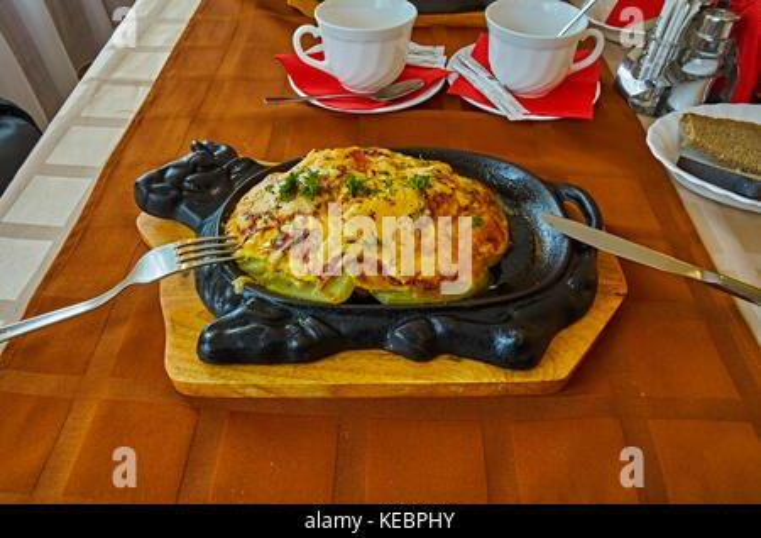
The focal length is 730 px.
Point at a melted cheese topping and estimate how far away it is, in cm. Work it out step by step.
Location: (362, 246)
Edge pixels: (227, 225), (504, 222)
Apparent size = sqrt((504 - 227)**2 + (225 - 222)**2) = 277 px
Real size ~ 17.1 cm
Distance from the camera = focal length * real size / apparent size = 730 * 17.1 / 277 = 45.1 cm
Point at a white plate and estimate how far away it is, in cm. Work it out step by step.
Location: (381, 109)
Edge pixels: (293, 90), (440, 88)
Apparent size = sqrt((440 - 293)**2 + (90 - 88)**2) = 147 px
Real size ~ 13.4 cm
Distance from the camera = focal length * real size / apparent size = 730 * 13.4 / 147 = 66.5 cm
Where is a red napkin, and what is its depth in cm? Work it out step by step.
Location: (332, 83)
Edge pixels: (291, 78), (448, 73)
Apparent size = sqrt((448 - 291)**2 + (78 - 73)**2) = 157 px
Real size ~ 14.5 cm
Distance from the camera = focal length * real size / apparent size = 730 * 14.5 / 157 = 67.4 cm
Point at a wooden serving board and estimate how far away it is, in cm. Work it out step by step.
Location: (364, 362)
Edge pixels: (168, 342), (580, 359)
Apparent size = sqrt((580 - 168)**2 + (359 - 342)**2) = 412 px
Real size ~ 23.2 cm
Distance from the camera = focal length * real size / apparent size = 730 * 23.2 / 412 = 41.1 cm
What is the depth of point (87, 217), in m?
0.524
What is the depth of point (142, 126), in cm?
62.0
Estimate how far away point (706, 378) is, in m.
0.430
